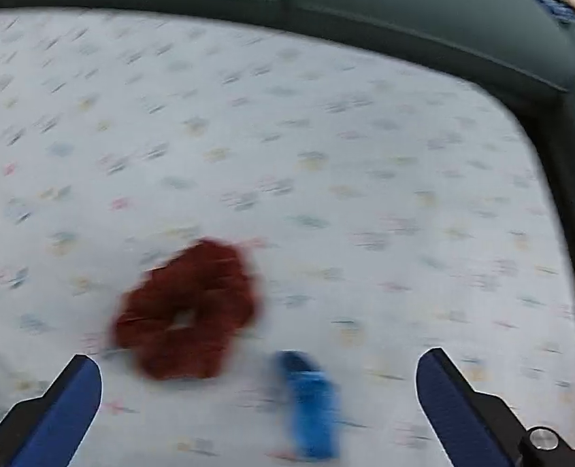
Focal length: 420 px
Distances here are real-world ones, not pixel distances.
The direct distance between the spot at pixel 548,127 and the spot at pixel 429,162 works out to 781mm.
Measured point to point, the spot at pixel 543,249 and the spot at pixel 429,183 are 127mm apart.
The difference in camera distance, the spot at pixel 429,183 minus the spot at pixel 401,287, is 57mm.
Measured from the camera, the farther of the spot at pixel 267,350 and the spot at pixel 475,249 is the spot at pixel 475,249.
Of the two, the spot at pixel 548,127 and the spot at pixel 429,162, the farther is the spot at pixel 548,127.
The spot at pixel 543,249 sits 330mm from the camera.
